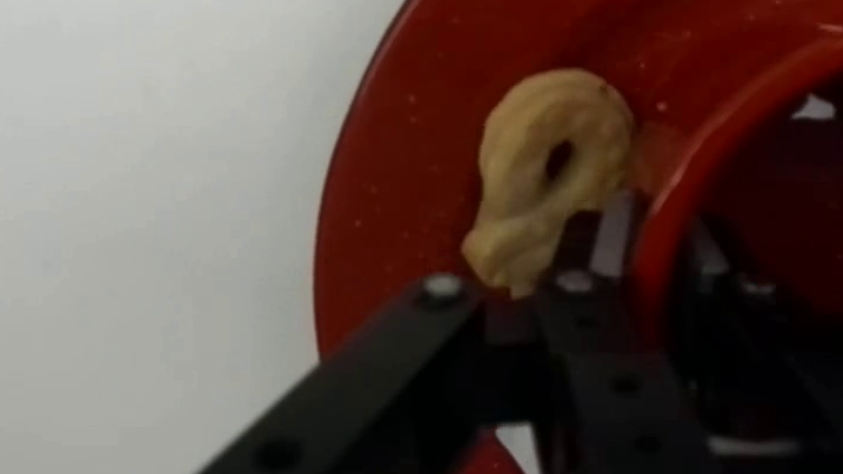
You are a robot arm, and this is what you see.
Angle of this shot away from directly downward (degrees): 23
